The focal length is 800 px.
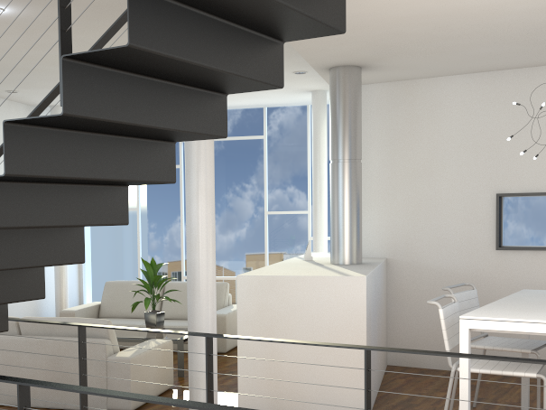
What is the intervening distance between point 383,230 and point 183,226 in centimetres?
358

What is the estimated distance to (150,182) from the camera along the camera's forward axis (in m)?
3.10

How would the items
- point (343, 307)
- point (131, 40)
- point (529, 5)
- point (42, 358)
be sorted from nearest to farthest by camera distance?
point (131, 40) < point (529, 5) < point (343, 307) < point (42, 358)

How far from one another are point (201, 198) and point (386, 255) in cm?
269

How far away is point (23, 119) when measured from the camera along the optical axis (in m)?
2.38

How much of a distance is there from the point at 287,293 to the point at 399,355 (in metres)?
2.01

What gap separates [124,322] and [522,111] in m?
3.75

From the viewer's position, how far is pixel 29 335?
4967mm

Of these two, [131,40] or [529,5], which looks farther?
[529,5]

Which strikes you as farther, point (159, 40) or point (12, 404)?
point (12, 404)

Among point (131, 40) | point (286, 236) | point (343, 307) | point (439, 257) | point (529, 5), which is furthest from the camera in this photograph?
point (286, 236)

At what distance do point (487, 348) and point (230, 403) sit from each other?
161cm

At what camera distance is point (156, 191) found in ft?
31.0

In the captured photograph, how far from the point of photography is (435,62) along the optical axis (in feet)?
18.3

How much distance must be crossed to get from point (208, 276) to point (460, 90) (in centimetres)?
295

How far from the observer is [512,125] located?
19.4 ft

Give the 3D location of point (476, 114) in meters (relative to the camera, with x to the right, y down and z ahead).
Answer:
(1.47, -0.65, 6.03)

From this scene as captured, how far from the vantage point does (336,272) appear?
191 inches

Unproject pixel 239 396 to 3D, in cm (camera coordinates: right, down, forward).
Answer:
(-19, 112, 465)

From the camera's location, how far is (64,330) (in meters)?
4.89

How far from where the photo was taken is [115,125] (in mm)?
2605

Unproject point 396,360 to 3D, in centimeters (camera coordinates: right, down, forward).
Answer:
(97, 122, 628)

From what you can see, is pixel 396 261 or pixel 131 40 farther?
pixel 396 261
